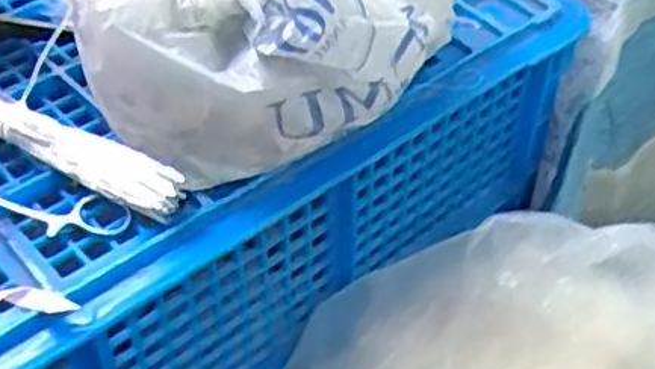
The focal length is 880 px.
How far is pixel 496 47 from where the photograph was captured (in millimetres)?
587

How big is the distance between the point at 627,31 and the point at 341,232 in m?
0.279

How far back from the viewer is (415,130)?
553 mm

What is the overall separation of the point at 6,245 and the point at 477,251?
26.8 cm

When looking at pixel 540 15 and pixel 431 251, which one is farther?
pixel 540 15

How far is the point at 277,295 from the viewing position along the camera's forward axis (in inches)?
22.03

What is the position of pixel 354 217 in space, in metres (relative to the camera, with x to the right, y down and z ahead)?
(0.018, 0.021, 0.573)

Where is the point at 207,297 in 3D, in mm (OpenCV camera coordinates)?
(-68, 64, 510)

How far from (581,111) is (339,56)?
27.9cm

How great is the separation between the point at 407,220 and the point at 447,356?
4.56 inches

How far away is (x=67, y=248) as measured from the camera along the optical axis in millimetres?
474

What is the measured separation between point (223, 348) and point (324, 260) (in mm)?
84

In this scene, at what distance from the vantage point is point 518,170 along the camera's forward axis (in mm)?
701

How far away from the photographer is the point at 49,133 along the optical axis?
1.673 feet

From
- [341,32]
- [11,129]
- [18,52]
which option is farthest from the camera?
[18,52]

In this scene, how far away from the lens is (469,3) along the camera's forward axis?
24.70 inches

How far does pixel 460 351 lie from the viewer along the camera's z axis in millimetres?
543

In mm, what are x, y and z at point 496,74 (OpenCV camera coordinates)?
(112, -73, 577)

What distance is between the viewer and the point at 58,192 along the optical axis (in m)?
0.491

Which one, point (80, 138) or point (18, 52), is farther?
point (18, 52)

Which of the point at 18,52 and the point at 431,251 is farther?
the point at 18,52

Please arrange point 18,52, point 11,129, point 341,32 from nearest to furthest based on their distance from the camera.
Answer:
point 341,32 < point 11,129 < point 18,52

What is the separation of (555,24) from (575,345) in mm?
222
